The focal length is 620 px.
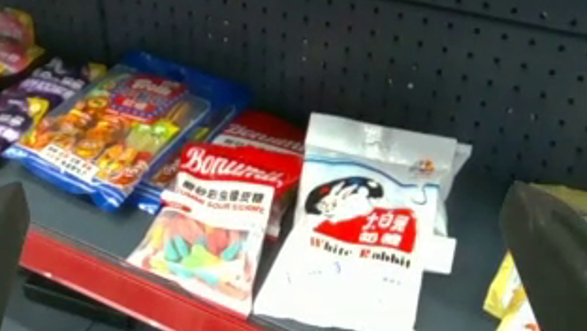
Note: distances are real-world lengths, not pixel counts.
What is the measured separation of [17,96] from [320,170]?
15.84 inches

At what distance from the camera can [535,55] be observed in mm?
613

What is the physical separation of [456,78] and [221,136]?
0.823 feet

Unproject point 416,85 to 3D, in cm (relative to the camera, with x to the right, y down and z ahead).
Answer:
(12.6, -8.1, 67.7)

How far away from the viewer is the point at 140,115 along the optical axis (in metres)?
0.686

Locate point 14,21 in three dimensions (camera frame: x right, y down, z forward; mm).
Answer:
(-394, -203, 849)

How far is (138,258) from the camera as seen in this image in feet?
1.807

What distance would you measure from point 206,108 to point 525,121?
33.5cm

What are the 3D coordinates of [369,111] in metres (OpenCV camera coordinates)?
(0.083, -0.058, 0.718)

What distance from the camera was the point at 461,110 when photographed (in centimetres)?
67.5

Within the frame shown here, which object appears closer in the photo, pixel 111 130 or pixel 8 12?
pixel 111 130

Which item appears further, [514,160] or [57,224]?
[514,160]

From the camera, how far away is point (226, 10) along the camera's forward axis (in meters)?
0.713

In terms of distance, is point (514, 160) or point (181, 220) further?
point (514, 160)

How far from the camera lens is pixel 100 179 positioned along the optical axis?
596mm

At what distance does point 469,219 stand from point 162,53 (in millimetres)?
417

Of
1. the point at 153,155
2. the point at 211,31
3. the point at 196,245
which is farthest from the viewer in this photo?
the point at 211,31

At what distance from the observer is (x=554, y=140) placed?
65.2 cm

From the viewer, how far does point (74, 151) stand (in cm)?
62.6

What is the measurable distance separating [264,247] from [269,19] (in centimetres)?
27.0

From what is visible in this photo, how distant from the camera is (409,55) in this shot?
26.04 inches

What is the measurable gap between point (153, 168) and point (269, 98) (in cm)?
19.1

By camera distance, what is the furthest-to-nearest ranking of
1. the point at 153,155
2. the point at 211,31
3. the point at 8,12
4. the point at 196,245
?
the point at 8,12 → the point at 211,31 → the point at 153,155 → the point at 196,245
